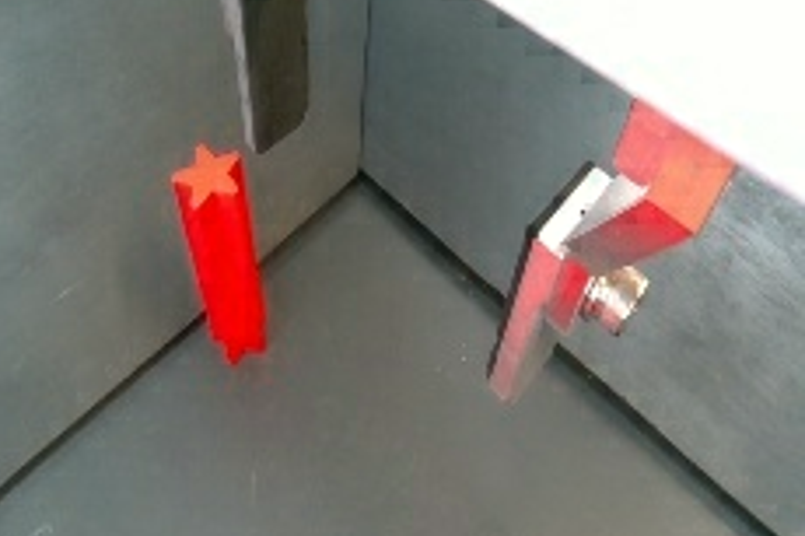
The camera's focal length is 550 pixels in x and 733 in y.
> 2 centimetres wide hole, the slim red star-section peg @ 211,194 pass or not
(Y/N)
N.
